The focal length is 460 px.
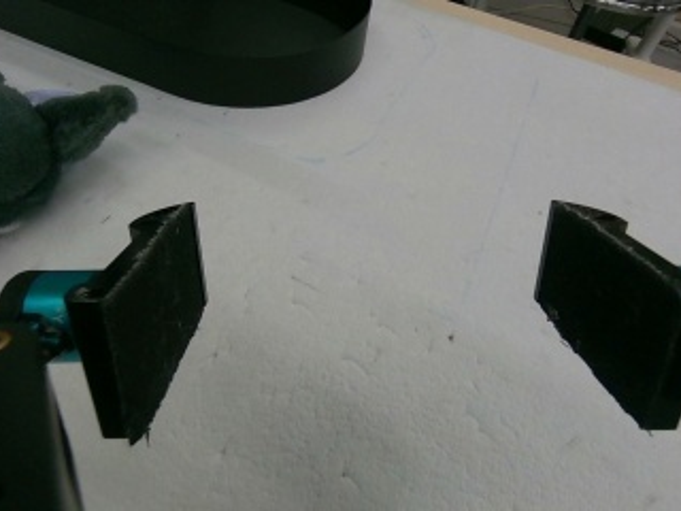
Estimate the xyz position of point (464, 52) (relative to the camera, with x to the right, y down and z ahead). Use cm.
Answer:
(8.3, -13.6, 30.8)

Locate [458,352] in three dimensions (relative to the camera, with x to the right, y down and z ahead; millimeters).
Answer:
(43, 35, 169)

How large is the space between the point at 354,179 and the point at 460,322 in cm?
8.5

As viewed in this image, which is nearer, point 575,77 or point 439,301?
point 439,301

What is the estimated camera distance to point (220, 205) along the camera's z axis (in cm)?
20.2

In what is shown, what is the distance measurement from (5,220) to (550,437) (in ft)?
0.676

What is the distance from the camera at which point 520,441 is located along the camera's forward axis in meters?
0.151

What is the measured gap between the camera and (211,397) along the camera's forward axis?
15.0 cm

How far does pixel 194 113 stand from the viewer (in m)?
0.241

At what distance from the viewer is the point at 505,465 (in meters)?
0.146

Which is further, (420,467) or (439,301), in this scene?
(439,301)

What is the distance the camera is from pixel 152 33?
0.282 m

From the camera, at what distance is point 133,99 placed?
19.4 cm

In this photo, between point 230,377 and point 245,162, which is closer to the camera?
point 230,377

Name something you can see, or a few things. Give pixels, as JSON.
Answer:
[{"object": "tray", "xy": [192, 43]}]

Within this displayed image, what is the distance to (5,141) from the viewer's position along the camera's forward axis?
6.19 inches

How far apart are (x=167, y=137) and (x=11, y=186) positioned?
80 mm

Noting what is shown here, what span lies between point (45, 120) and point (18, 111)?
0.038 ft
